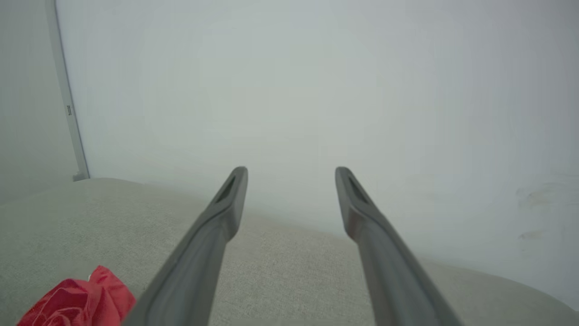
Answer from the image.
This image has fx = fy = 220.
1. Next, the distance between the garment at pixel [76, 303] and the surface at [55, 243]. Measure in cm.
about 22.4 cm
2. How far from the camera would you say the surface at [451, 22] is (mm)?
about 412 mm
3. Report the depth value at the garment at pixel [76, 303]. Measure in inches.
about 7.7 in
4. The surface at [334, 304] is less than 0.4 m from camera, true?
yes
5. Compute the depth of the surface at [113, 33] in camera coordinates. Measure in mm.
about 697 mm
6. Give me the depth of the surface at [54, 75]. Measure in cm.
about 77.4 cm
